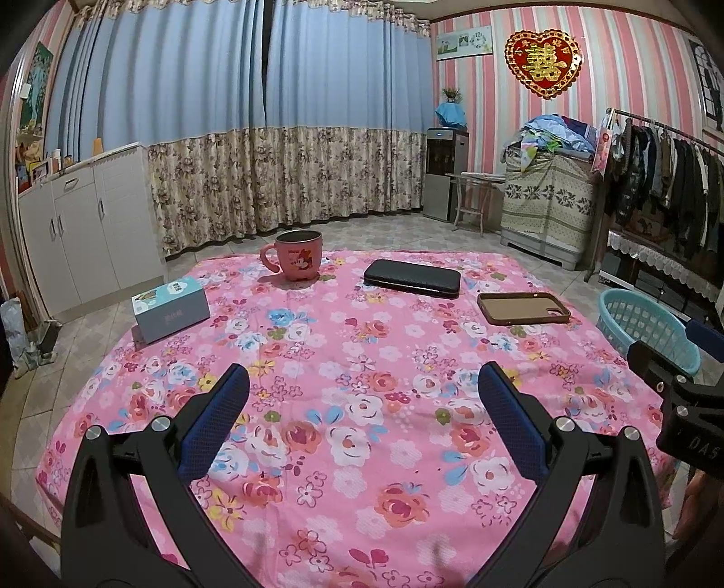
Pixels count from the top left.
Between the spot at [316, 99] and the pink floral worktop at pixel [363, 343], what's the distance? 253.8 centimeters
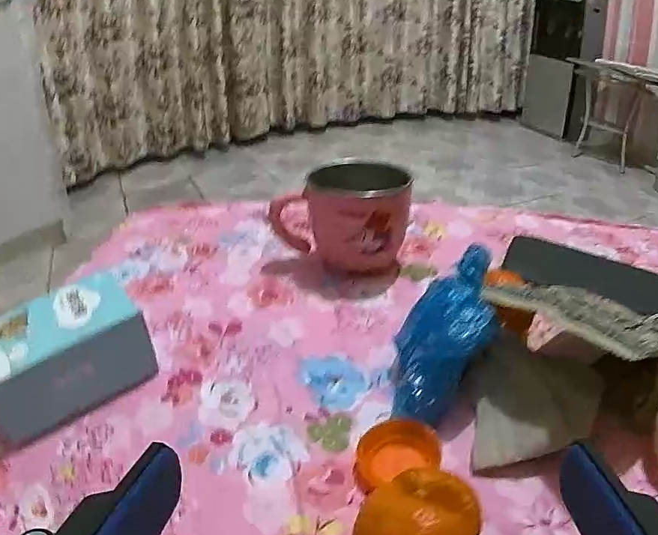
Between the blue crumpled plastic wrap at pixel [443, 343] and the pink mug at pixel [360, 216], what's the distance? 12.7 centimeters
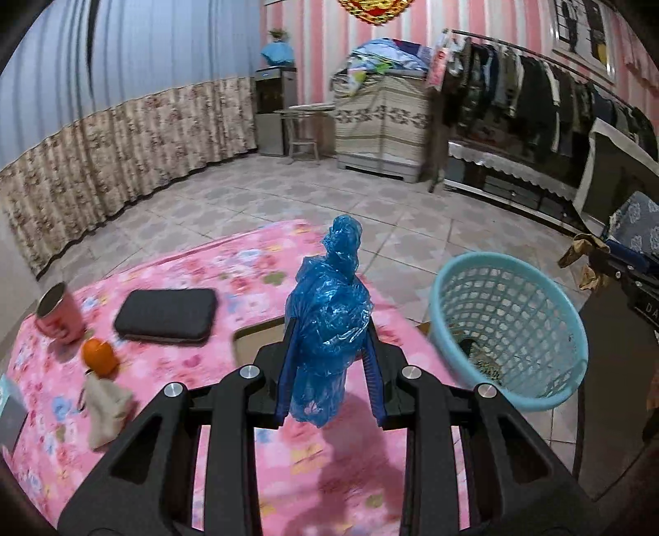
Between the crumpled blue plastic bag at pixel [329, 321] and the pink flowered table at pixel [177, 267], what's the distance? 33.8 centimeters
